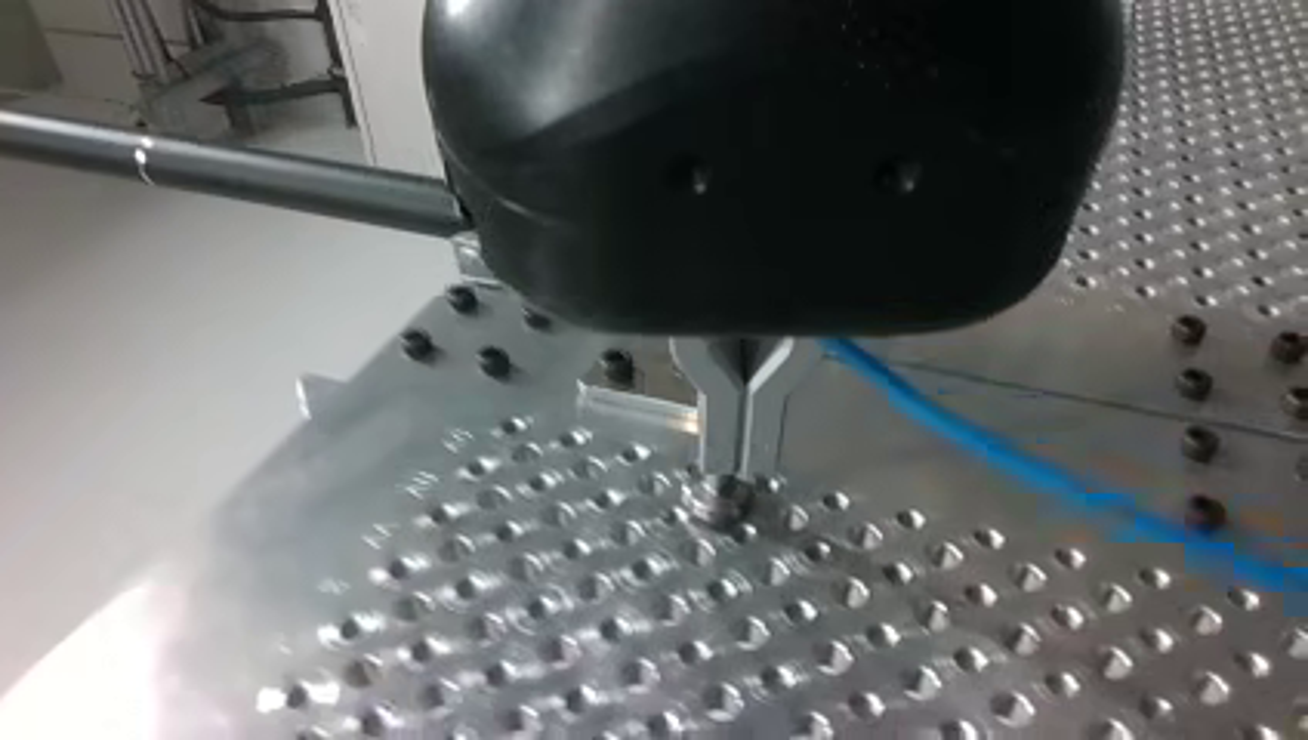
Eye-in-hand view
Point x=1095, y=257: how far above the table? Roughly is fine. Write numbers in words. zero inches
